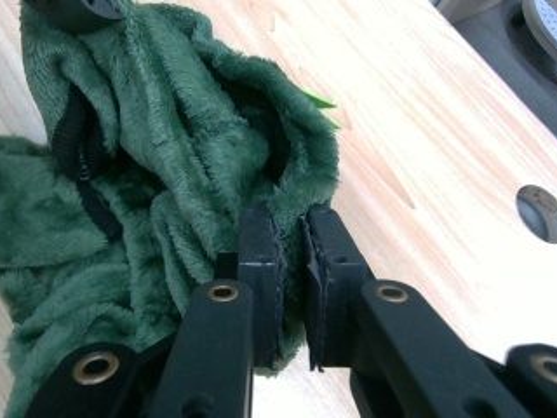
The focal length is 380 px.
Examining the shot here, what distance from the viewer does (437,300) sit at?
0.243m

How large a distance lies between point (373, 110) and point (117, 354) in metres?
0.273

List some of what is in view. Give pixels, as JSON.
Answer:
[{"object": "small bright green tag", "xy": [321, 103]}]

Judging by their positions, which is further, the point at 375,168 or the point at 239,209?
the point at 375,168

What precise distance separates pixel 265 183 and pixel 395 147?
7.87 inches

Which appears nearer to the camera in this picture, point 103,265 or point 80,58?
point 80,58

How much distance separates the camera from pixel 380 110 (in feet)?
0.968

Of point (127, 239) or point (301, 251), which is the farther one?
point (127, 239)

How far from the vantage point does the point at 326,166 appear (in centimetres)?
10.1

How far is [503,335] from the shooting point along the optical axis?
0.249 meters

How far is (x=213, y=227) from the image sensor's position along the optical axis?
9.3 cm

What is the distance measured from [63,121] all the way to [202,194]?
0.279ft

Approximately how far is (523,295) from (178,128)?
10.34 inches

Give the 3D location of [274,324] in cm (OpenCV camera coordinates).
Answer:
(-0.1, 2.3, 7.6)

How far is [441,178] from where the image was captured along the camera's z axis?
0.287 m

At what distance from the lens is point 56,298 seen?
15.3 centimetres

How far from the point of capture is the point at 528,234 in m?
0.293

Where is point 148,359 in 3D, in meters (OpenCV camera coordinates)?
(-0.021, 0.024, 0.059)
